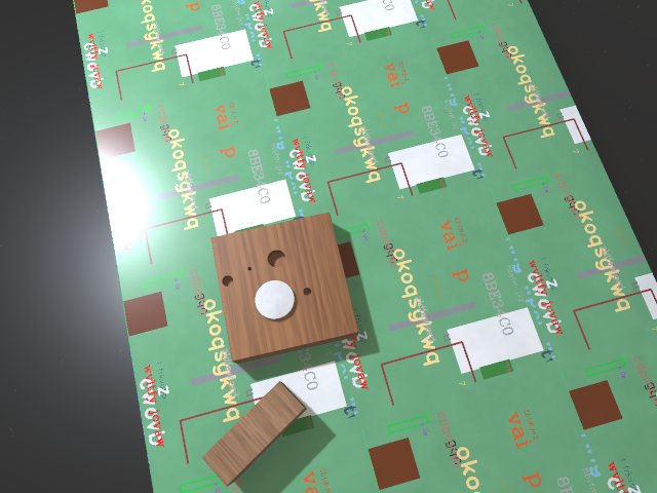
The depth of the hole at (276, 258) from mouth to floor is 1.4 cm.
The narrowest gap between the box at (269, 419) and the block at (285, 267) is 4.1 cm.
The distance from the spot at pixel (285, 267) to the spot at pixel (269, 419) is 20.6 cm.
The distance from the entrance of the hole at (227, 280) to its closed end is 1.1 cm.
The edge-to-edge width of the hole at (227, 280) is 1.6 cm.
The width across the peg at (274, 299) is 5.4 cm.
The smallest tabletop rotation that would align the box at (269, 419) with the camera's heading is 49 degrees.
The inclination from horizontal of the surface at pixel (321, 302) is 0 degrees.
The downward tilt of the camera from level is 73 degrees.
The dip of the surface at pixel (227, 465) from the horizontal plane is 0 degrees.
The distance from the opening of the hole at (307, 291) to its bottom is 1.0 cm.
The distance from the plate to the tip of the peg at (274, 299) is 0.7 cm.
